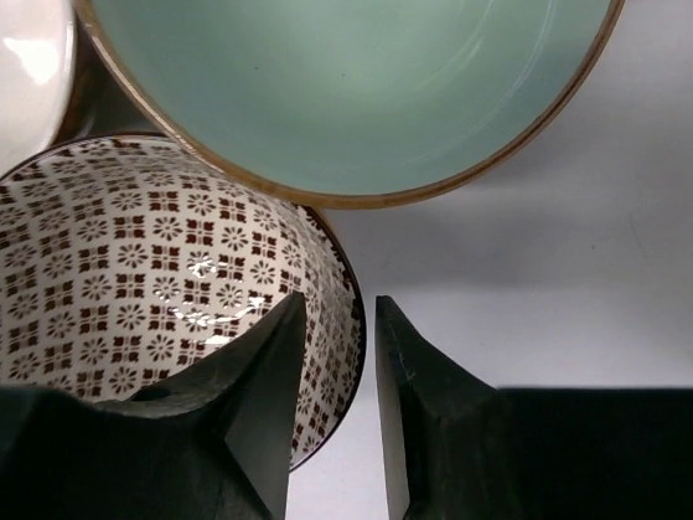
For the brown-white patterned bowl at (135,276) and the surface at (363,416), whose distance to the camera is larger?
[A] the surface at (363,416) [B] the brown-white patterned bowl at (135,276)
A
Please give distance of the surface at (363,416) from the white bowl at (0,51).
[A] 8 inches [B] 32 inches [C] 65 inches [D] 16 inches
A
Compute the depth of the mint green bowl at (358,65) in camera coordinates.
[A] 4 inches [B] 16 inches [C] 10 inches [D] 6 inches
D
How far does the white bowl at (0,51) lie from the point of view of this shot?
[A] 7 inches [B] 3 inches [C] 5 inches
A
What's the camera depth reading for the surface at (124,121)?
[A] 7 inches [B] 15 inches
A
Would you say the surface at (86,256) or the surface at (572,355) is farther from the camera?
[A] the surface at (86,256) [B] the surface at (572,355)
B
